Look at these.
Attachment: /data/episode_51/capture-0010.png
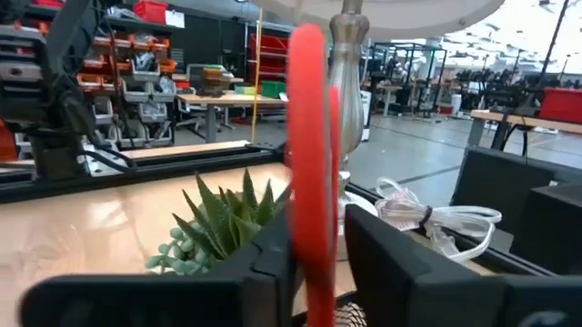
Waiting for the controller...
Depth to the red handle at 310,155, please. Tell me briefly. Approximately 6.9 centimetres.
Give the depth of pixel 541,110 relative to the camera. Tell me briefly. Close to 182.9 centimetres.
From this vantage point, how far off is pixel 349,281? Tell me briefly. 28.0 centimetres from the camera.
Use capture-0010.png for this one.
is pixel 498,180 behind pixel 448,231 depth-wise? Yes.
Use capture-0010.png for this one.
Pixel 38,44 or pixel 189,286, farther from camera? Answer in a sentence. It would be pixel 38,44.
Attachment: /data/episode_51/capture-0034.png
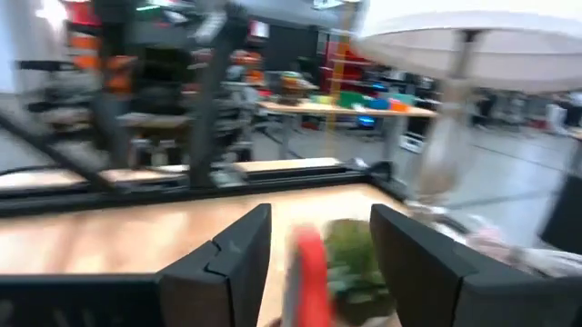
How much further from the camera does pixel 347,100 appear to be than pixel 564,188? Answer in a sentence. It's 74.2 centimetres deeper.
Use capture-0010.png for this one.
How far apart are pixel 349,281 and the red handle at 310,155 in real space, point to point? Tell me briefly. Somewhere around 24.5 centimetres.
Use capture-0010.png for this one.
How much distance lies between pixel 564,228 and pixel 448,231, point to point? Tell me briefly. approx 138.6 centimetres
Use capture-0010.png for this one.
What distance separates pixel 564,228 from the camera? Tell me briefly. 127.4 centimetres, roughly.
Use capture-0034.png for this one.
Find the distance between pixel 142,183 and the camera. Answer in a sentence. It's 50.8 centimetres away.
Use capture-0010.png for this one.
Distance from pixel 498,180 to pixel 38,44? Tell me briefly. approx 236.5 centimetres
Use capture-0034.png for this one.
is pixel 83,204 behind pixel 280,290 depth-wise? Yes.
